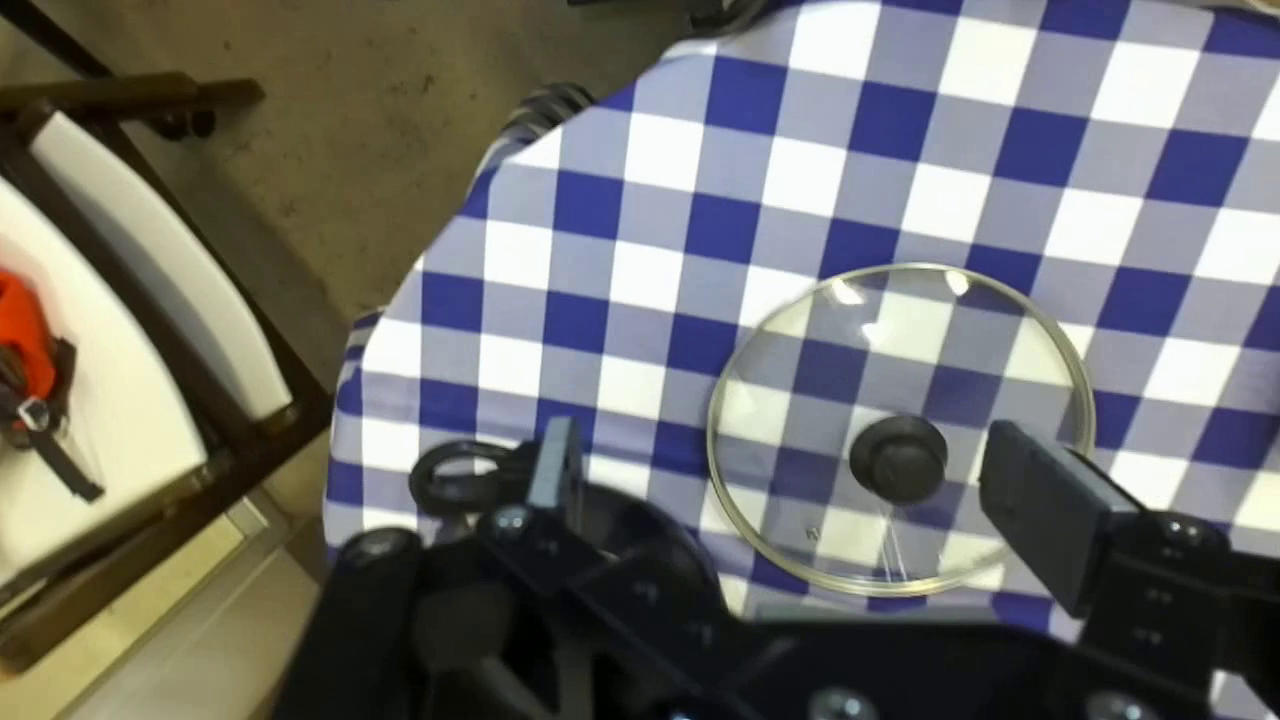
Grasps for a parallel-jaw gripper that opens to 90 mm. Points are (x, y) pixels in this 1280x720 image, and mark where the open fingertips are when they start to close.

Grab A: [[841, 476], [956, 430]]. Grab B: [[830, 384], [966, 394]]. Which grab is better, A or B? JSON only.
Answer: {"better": "A", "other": "misses"}

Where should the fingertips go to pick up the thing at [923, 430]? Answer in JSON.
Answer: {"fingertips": [[833, 465], [955, 425]]}

